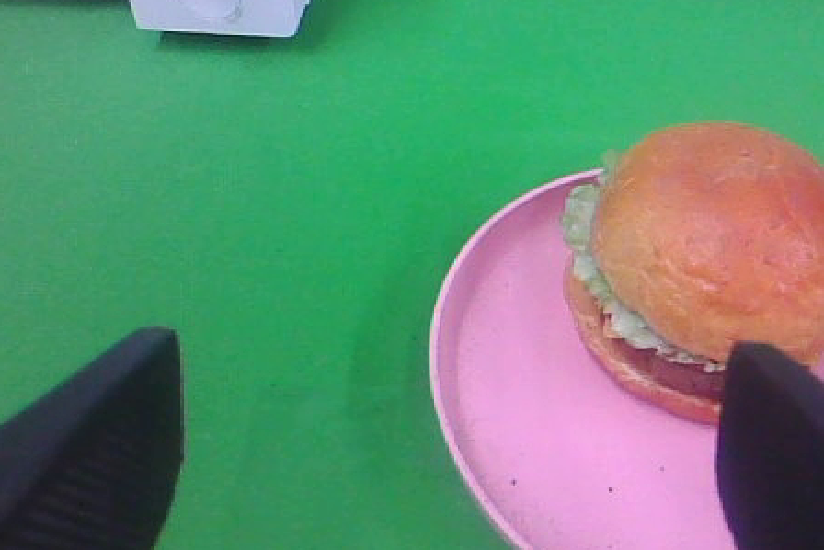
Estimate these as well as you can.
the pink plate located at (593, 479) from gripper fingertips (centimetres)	27.0
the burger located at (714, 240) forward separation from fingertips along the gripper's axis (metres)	0.202
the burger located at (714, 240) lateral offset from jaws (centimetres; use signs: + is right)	+9.7
